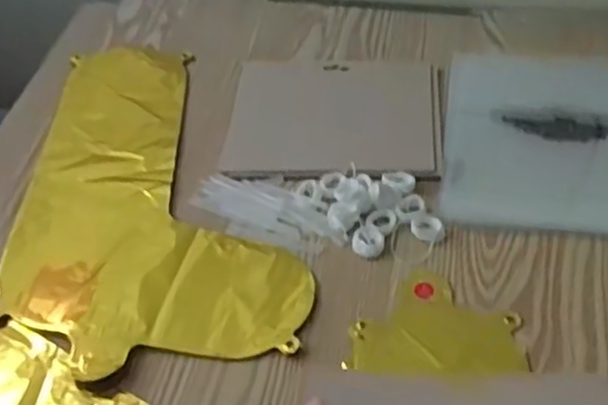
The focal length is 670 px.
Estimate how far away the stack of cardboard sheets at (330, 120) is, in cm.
64.6
